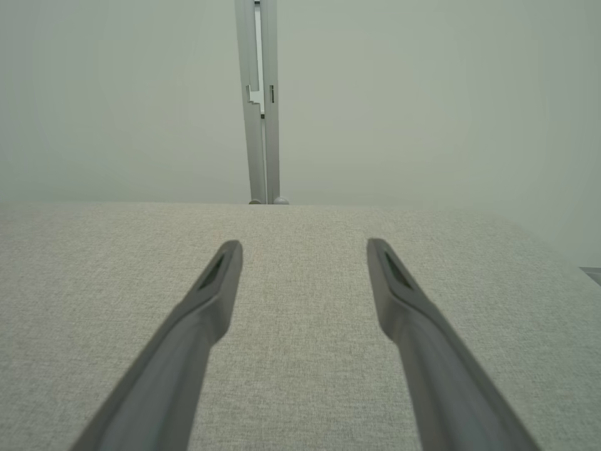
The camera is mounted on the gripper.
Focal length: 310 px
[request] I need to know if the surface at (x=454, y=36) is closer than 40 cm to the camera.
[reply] No
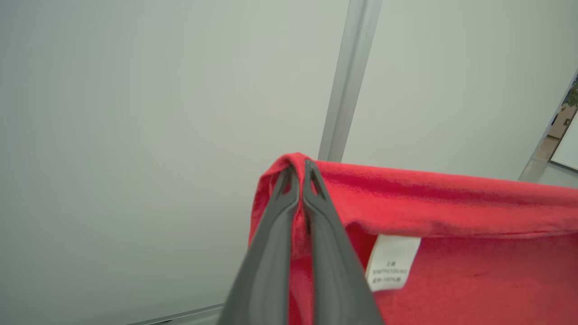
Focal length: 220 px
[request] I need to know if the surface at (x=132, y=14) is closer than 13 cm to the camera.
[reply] No
